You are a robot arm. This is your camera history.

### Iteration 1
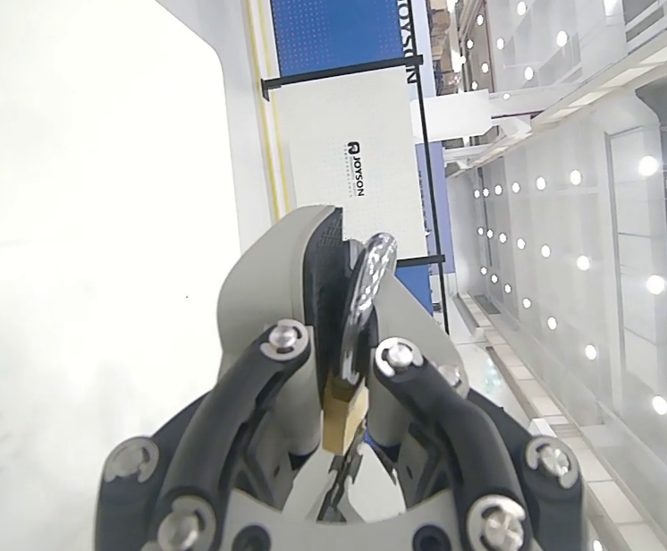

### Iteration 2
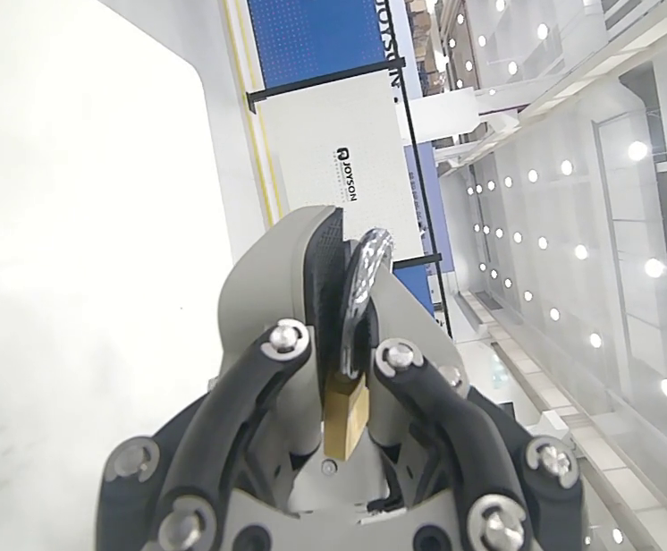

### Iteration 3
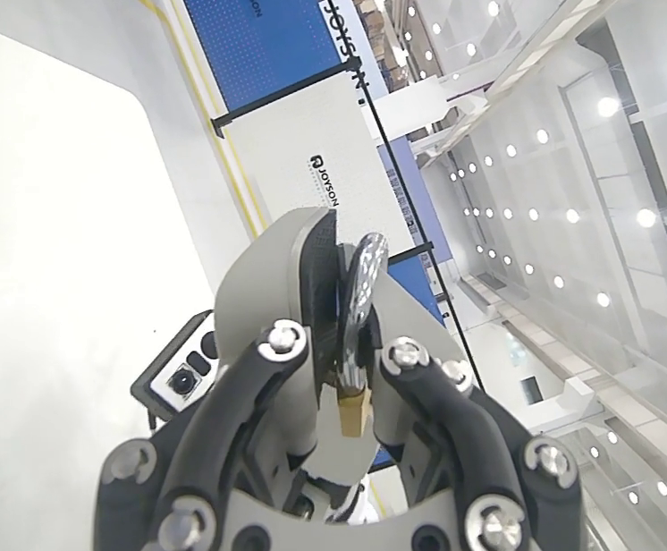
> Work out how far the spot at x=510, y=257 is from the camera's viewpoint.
757 centimeters.
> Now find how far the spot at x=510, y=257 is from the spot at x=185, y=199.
663 centimeters.
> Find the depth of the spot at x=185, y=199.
225 centimeters.
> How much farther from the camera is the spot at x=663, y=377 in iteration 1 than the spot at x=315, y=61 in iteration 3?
292 centimeters.
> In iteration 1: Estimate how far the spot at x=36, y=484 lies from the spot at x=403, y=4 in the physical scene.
321 centimeters.
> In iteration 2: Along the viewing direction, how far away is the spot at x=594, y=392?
713 centimeters.
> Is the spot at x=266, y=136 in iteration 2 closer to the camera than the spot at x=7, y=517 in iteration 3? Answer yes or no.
No.
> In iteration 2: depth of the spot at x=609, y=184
578 centimeters.
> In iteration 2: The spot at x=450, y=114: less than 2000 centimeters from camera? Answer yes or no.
Yes.
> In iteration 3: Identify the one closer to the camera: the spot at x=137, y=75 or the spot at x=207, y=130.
The spot at x=137, y=75.
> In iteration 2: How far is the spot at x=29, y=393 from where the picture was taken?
28 centimeters.
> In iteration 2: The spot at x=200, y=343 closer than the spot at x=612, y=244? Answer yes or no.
Yes.
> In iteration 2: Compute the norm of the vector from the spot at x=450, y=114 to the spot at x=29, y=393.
728 centimeters.
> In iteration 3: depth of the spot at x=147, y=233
53 centimeters.
